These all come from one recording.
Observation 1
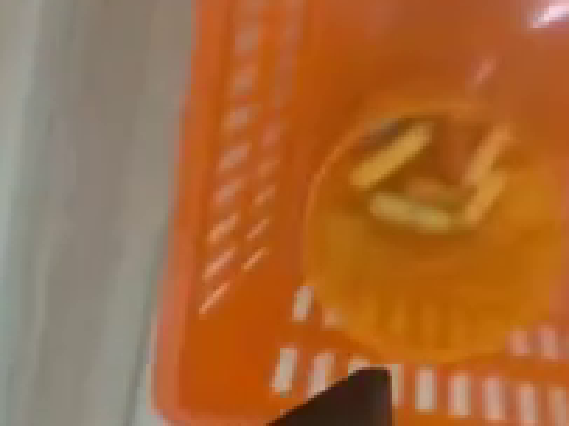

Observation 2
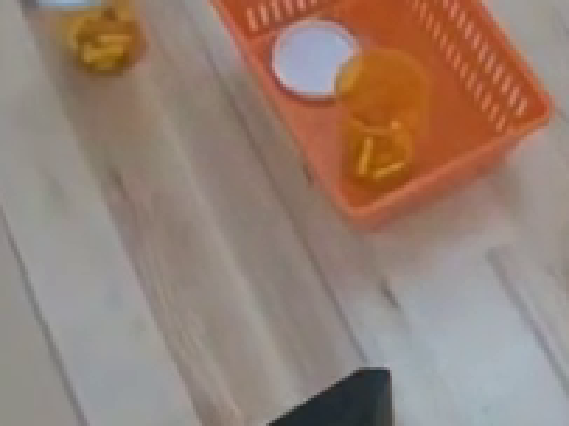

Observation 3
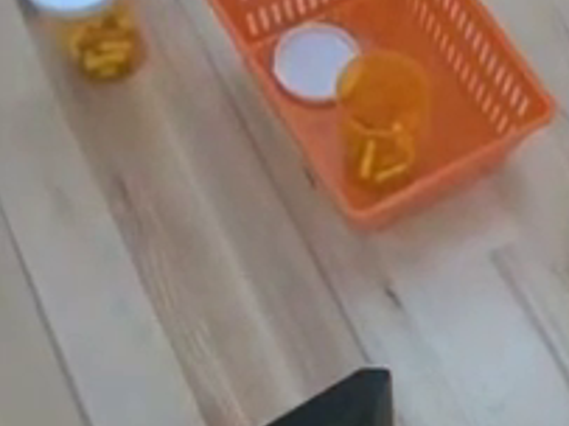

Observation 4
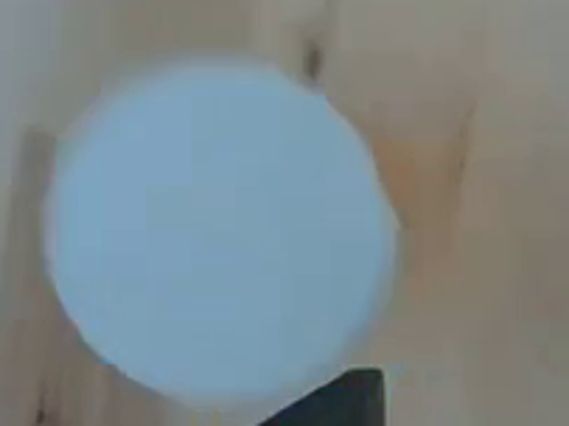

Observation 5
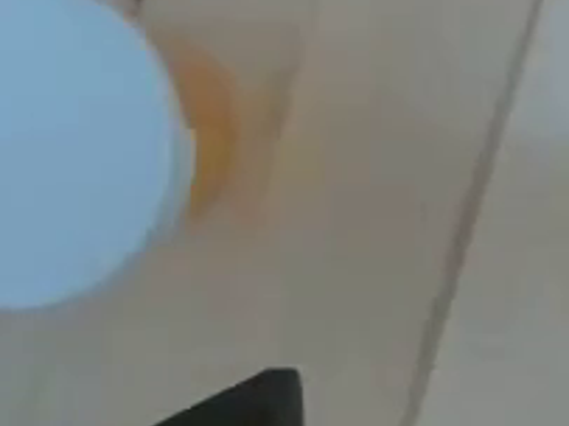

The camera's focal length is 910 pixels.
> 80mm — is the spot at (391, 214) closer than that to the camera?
Nope.
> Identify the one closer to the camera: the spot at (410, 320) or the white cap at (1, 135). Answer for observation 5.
white cap at (1, 135)
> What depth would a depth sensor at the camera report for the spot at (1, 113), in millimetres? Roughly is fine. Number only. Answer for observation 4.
203
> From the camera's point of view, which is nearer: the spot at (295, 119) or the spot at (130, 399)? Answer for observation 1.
spot at (295, 119)
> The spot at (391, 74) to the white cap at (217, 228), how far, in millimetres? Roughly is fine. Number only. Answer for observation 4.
72
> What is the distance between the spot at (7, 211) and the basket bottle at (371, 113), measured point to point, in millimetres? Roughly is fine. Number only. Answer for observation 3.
182
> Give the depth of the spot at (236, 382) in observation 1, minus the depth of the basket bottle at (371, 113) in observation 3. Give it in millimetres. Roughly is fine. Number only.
-257
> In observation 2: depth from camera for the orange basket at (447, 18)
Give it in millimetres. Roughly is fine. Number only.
467
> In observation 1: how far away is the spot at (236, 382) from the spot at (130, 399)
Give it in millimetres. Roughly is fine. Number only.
70
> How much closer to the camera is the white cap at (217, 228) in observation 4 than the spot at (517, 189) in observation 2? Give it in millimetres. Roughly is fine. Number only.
334
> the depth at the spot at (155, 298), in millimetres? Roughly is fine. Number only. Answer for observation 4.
126
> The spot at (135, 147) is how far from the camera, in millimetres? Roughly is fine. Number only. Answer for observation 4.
125
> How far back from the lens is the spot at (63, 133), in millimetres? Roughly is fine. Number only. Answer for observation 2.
490
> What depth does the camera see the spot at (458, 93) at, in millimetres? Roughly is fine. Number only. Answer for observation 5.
185
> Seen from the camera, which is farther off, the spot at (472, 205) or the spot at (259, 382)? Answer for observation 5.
spot at (472, 205)
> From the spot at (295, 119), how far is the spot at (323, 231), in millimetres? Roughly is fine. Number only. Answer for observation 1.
27
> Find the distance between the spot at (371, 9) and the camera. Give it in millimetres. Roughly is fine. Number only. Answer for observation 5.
186
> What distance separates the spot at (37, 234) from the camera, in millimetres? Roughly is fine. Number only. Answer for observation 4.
203
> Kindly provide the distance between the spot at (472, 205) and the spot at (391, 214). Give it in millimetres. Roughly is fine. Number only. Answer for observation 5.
17
